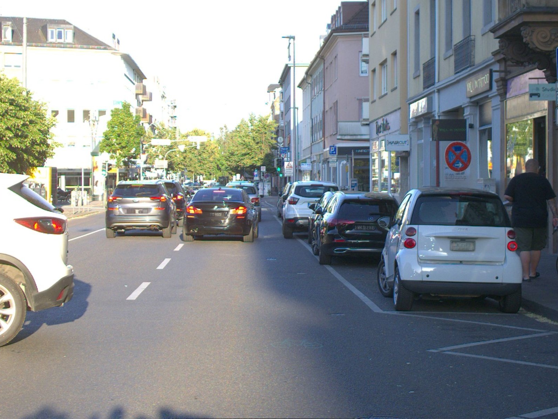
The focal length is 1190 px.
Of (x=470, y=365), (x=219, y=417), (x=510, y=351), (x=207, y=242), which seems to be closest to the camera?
(x=219, y=417)

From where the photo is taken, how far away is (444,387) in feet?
31.5

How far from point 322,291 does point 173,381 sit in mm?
8856

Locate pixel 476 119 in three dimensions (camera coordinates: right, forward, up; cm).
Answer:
(548, 3318, 247)

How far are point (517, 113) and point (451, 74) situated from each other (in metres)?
9.81

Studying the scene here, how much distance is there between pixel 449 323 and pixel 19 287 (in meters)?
5.44

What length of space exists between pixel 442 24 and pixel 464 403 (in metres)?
31.9

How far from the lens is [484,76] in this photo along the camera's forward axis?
106ft

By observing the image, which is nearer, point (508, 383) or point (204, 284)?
point (508, 383)

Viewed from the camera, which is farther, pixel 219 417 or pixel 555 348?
pixel 555 348

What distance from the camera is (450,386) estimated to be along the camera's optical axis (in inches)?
377

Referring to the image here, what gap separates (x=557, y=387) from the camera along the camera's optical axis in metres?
9.51

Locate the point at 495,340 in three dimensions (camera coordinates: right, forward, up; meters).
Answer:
(2.28, 12.67, -1.38)

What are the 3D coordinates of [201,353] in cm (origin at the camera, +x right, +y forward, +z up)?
(-73, 1131, -135)

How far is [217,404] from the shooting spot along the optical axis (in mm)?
8648

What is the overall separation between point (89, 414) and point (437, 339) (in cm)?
538

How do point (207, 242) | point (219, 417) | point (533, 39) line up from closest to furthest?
point (219, 417), point (533, 39), point (207, 242)

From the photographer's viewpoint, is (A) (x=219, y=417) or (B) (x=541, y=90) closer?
(A) (x=219, y=417)

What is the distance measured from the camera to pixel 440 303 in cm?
1504

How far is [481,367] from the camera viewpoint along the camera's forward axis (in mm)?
10612

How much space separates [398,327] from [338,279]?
23.3ft

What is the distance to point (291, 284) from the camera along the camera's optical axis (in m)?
19.6

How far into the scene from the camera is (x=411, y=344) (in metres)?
12.3
